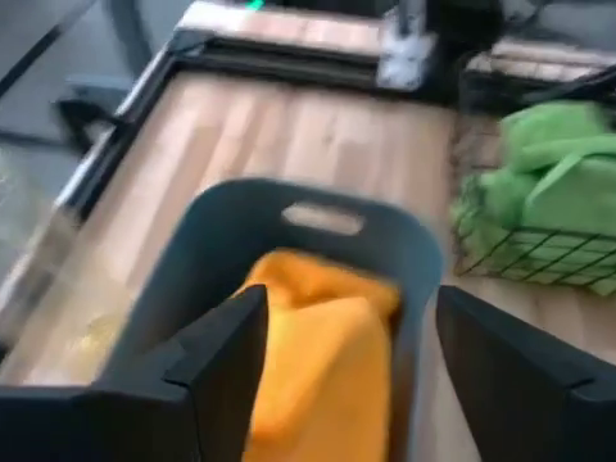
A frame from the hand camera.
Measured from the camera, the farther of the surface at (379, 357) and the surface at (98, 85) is the surface at (98, 85).
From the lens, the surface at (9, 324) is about 24.3cm away.
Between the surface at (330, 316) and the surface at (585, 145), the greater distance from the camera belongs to the surface at (585, 145).
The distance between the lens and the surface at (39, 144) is 174.2cm.
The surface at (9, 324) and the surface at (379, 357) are 23.2cm apart.
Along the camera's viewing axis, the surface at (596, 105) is 54.8cm out.
